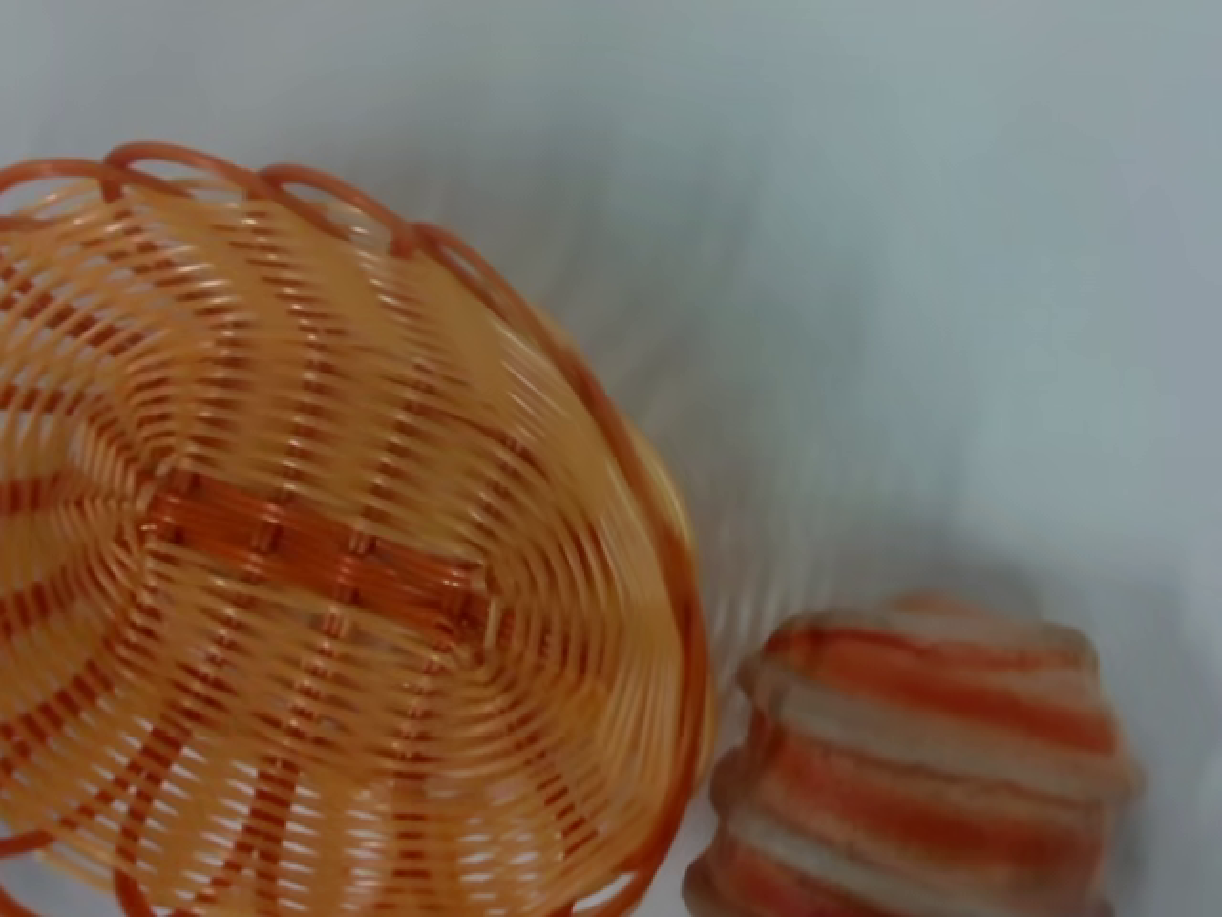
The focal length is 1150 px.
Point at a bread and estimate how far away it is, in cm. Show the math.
Pixel: (927, 767)
Edge pixels: (726, 756), (1131, 756)
Apparent span = 1131 - 726 = 405 px
Actual span ≈ 6.1 cm
Depth = focal length × actual span / apparent span = 1150 × 6.1 / 405 = 17.3 cm
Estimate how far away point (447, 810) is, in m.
0.210
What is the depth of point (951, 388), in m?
0.199
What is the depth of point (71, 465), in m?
0.247
